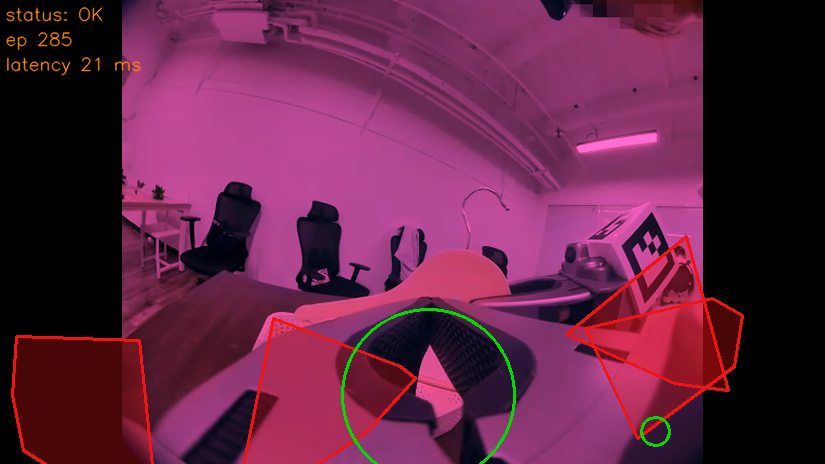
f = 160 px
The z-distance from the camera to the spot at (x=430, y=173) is 208 centimeters.
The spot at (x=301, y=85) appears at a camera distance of 136 centimeters.
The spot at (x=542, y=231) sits 286 centimeters from the camera.
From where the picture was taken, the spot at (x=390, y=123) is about 183 centimeters away.
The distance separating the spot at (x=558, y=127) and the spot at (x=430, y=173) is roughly 194 centimeters.
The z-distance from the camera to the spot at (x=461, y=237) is 232 centimeters.
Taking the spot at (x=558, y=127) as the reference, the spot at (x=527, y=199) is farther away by 148 centimeters.
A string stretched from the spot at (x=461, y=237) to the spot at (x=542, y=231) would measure 211 centimeters.
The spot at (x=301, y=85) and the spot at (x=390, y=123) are 126 centimeters apart.
